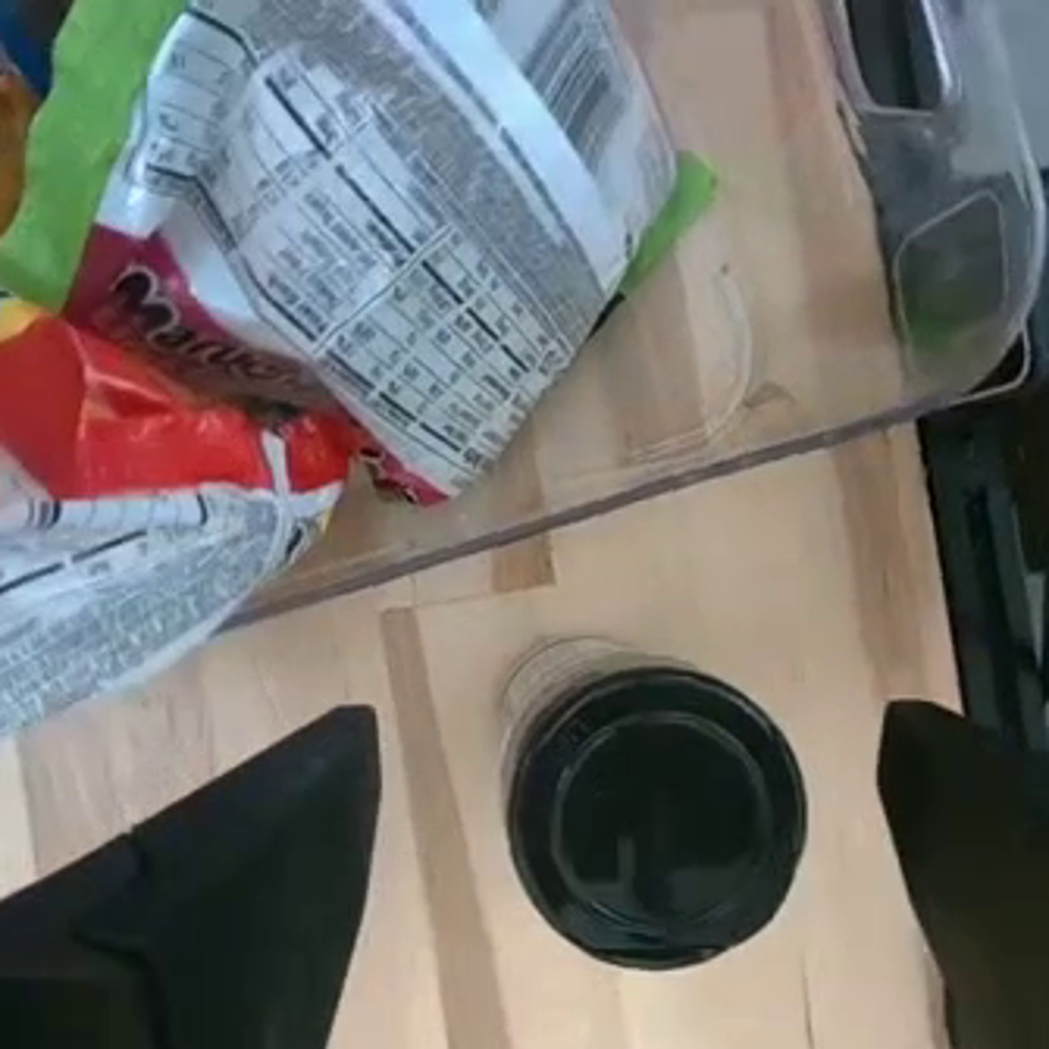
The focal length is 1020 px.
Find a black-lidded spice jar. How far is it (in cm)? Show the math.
Pixel: (656, 818)
Edge pixels: (656, 659), (656, 969)
Apparent span = 969 − 659 = 310 px
Physical span ≈ 4.5 cm
Depth = focal length × physical span ÷ apparent span = 1020 × 4.5 ÷ 310 = 14.8 cm
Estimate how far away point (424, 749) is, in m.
0.249
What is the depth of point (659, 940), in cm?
14.8
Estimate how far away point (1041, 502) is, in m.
0.231
